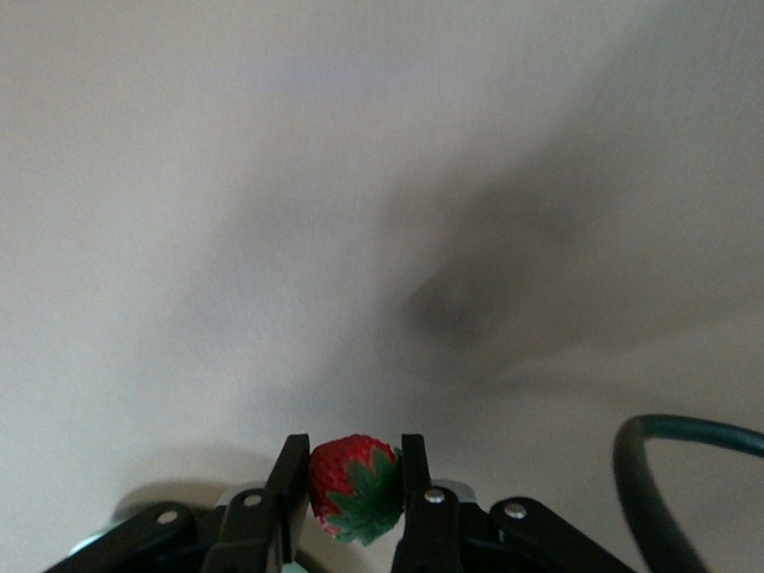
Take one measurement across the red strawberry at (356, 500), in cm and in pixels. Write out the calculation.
Physical span ~ 3.0 cm
Edge pixels: (356, 435), (356, 537)
Apparent span = 537 - 435 = 102 px
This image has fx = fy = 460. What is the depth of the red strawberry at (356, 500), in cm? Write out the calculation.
Distance = focal length * physical span / apparent span = 460 * 3.0 / 102 = 13.5 cm
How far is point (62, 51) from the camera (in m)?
0.16
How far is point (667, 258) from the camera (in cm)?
15.0
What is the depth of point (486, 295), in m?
0.17
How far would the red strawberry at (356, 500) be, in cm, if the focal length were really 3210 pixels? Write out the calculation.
Distance = focal length * physical span / apparent span = 3210 * 3.0 / 102 = 94.4 cm
